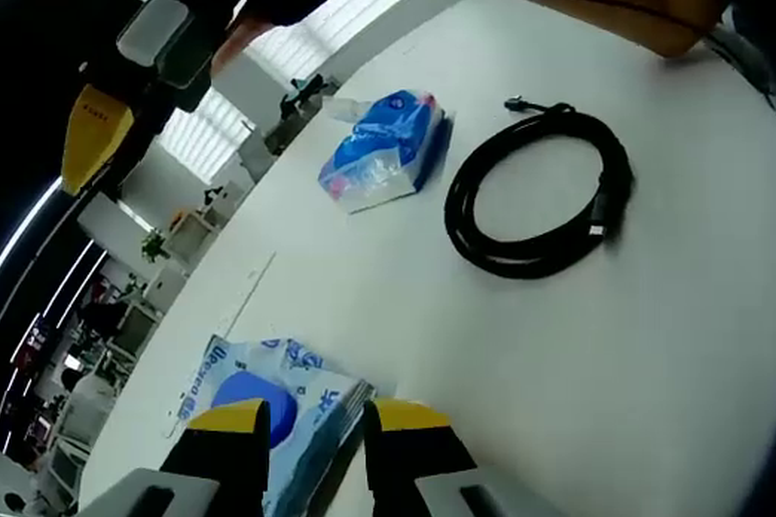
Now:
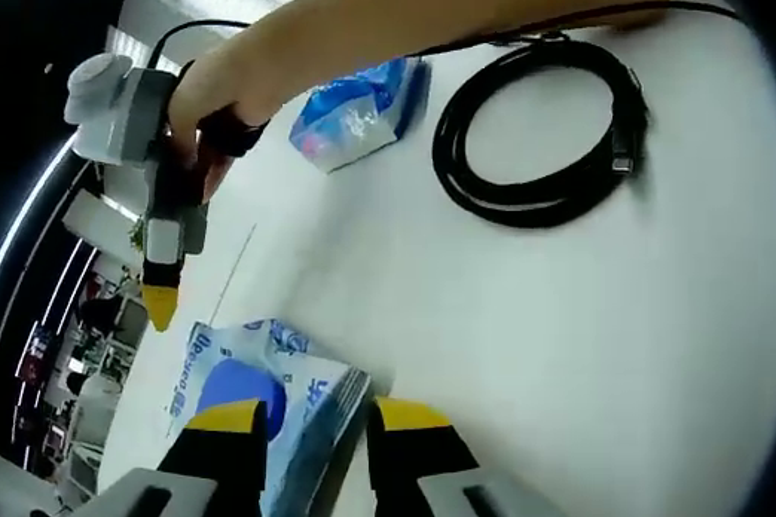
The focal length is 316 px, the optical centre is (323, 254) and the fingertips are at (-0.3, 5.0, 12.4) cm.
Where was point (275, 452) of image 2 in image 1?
[281, 454]
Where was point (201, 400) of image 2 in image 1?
[212, 405]
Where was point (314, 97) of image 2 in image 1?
[346, 143]
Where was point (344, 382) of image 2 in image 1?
[353, 393]
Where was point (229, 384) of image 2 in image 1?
[241, 392]
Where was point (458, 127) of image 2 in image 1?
[469, 187]
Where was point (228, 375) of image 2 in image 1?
[241, 385]
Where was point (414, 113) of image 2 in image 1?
[432, 170]
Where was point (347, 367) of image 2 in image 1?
[356, 380]
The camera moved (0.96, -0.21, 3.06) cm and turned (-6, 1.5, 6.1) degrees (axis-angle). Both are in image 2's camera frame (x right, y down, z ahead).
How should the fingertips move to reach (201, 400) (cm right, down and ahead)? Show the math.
In image 1: (212, 405)
Lens distortion: too large to triangulate
Estimated depth ≈ 22.5 cm
Right of the camera ≈ -10.0 cm
Down from the camera ≈ 11.9 cm
From the fingertips = (right, down, depth) - fingertips = (-10.0, 11.9, 22.5) - (-0.3, 5.0, 12.4) = (-9.7, 6.9, 10.1) cm
Would the fingertips close on that exact spot? no
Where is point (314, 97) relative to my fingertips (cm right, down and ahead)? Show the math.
In image 1: (346, 143)
Lens distortion: too large to triangulate
Estimated depth ≈ 26.6 cm
Right of the camera ≈ -0.8 cm
Down from the camera ≈ -14.6 cm
From the fingertips = (right, down, depth) - fingertips = (-0.8, -14.6, 26.6) - (-0.3, 5.0, 12.4) = (-0.5, -19.6, 14.2) cm
Would the fingertips close on that exact spot? no
